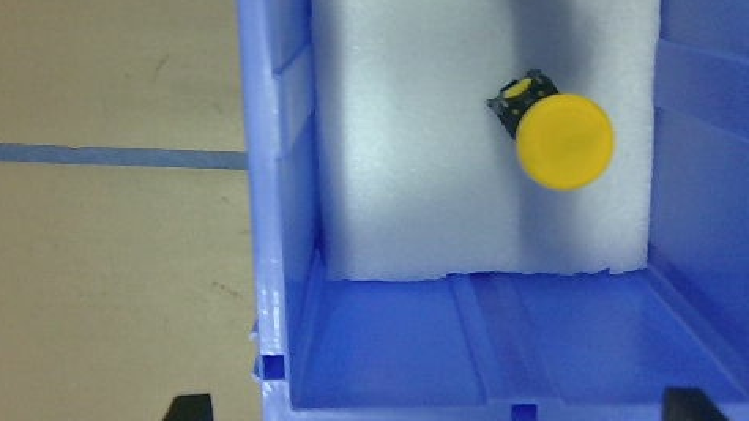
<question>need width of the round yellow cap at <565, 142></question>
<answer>about 3.7 centimetres</answer>
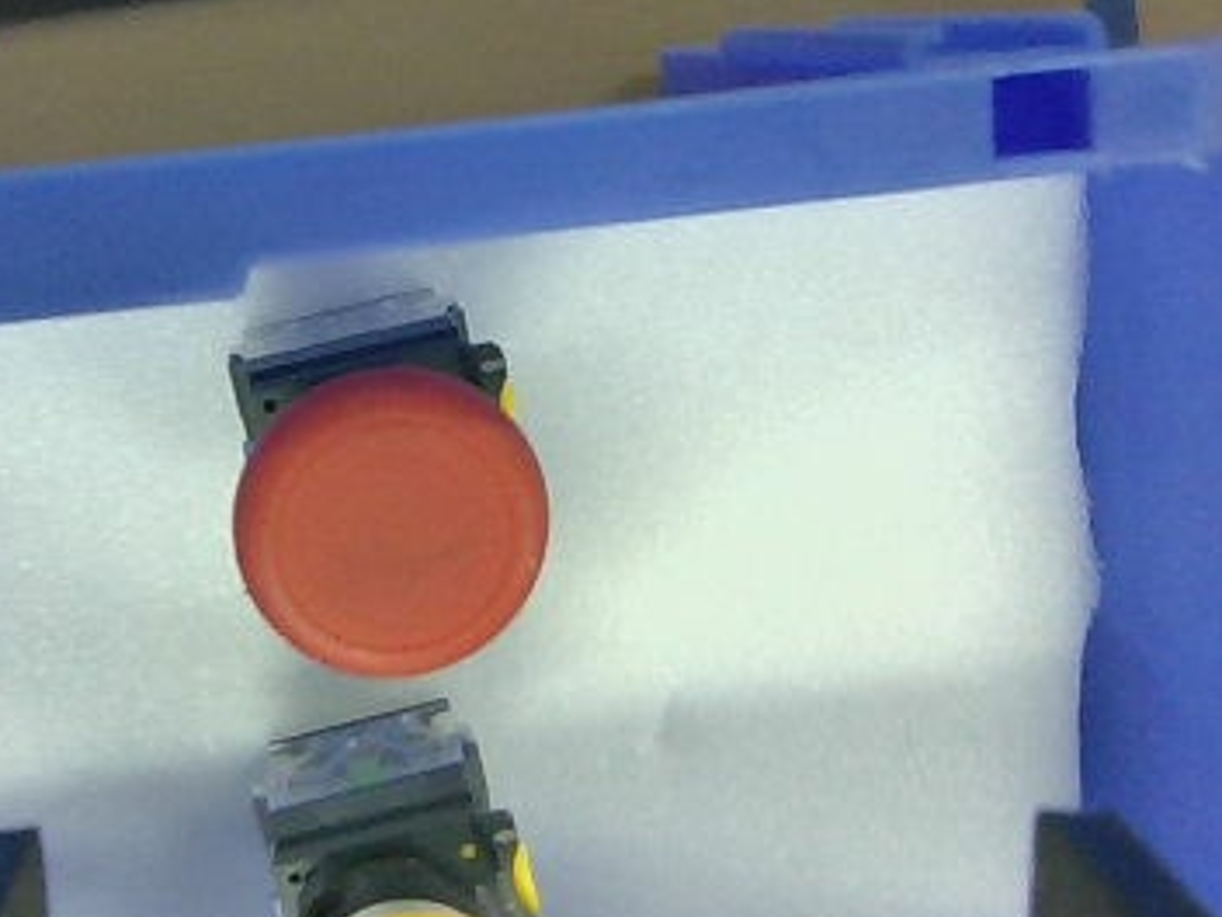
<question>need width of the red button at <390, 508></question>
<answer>about 3.7 centimetres</answer>
